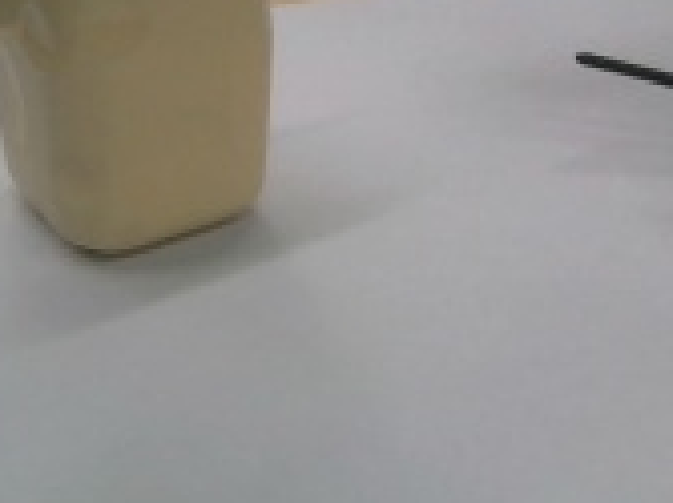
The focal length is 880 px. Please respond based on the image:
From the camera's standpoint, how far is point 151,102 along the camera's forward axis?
0.911 feet

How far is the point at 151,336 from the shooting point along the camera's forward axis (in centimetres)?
27.7

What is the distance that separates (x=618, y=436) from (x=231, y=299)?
0.422 feet

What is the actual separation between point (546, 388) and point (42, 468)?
0.149 meters

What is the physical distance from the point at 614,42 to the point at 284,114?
0.233 m

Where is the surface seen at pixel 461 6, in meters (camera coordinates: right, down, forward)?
(0.082, -0.162, 0.575)

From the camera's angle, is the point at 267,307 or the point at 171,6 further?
the point at 267,307

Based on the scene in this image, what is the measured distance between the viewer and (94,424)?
0.799ft

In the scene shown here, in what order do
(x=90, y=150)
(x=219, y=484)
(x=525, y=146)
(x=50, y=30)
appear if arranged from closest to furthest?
(x=219, y=484)
(x=50, y=30)
(x=90, y=150)
(x=525, y=146)

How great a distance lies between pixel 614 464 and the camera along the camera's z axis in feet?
0.808

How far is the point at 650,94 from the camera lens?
0.471 m

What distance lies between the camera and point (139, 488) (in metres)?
0.226

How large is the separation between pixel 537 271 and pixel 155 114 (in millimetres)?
149

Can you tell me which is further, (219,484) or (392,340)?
(392,340)

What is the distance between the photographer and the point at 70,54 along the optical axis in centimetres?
26.1

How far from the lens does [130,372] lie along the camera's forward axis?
262mm

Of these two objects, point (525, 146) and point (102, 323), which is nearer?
point (102, 323)

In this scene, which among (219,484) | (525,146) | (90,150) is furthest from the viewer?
(525,146)

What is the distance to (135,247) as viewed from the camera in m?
0.315

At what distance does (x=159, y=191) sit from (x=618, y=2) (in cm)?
42.8

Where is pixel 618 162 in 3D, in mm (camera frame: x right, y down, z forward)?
(128, -41, 402)

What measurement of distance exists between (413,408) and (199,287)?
8.7 cm

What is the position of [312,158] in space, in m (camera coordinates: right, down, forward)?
(-0.011, -0.041, 0.383)
